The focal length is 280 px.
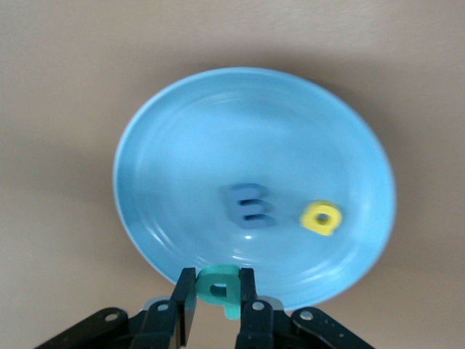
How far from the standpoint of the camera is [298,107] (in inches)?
6.93

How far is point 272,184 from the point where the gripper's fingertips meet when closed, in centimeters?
8.2

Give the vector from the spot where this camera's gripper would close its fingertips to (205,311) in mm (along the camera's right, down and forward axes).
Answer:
(-20, 77, 126)

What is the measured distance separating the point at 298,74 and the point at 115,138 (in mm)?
146

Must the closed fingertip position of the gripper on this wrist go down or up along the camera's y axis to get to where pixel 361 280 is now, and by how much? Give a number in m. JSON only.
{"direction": "down", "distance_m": 0.026}

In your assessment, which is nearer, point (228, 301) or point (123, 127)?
point (228, 301)

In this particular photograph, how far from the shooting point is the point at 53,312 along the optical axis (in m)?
0.34

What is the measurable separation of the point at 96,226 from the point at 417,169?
0.27m

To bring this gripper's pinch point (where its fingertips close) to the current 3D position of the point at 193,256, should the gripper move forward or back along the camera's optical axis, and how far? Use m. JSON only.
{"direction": "forward", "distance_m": 0.083}

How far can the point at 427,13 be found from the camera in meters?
0.15

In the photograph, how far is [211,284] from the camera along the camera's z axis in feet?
0.50

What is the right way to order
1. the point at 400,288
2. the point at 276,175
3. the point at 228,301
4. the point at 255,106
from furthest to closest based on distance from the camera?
the point at 400,288 → the point at 276,175 → the point at 255,106 → the point at 228,301

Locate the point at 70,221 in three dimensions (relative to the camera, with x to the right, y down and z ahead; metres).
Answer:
(-0.158, 0.043, 0.269)

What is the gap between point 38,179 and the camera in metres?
0.25

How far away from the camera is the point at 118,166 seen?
0.664ft

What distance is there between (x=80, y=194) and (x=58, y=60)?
11.3 cm

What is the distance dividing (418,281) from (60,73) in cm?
32.6

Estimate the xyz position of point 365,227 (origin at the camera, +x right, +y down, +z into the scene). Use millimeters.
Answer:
(93, 35, 198)

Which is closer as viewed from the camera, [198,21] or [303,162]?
[198,21]

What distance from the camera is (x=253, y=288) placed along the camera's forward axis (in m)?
0.14

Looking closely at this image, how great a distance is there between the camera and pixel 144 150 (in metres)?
0.20

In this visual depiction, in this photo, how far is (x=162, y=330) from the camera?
9.7 centimetres

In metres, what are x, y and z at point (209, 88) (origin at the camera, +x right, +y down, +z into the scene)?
(-0.016, -0.056, 0.175)

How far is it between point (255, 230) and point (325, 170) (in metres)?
0.07

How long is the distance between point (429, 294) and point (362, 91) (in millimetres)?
183

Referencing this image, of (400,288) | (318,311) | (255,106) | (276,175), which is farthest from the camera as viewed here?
(400,288)

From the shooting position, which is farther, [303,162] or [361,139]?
[303,162]
